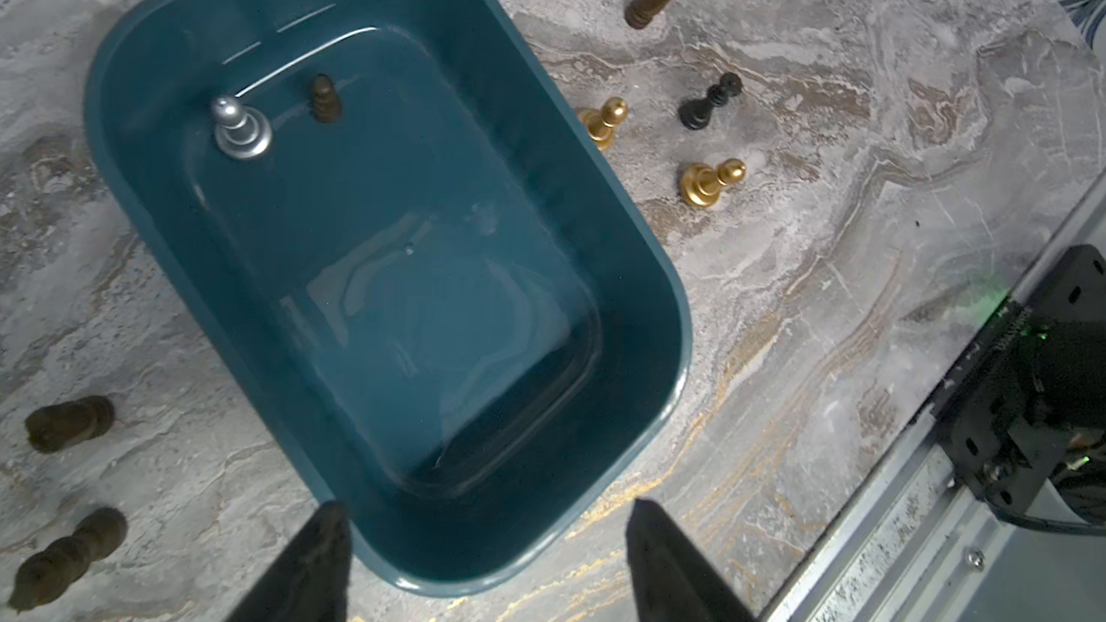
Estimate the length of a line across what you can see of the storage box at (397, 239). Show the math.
Real size ~ 16.0 cm
Endpoints: (221, 359), (576, 120)
Size in the image = sqrt((576 - 221)**2 + (359 - 120)**2) = 428 px
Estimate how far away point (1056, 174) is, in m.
0.373
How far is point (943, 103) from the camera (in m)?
0.358
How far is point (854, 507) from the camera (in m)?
0.293
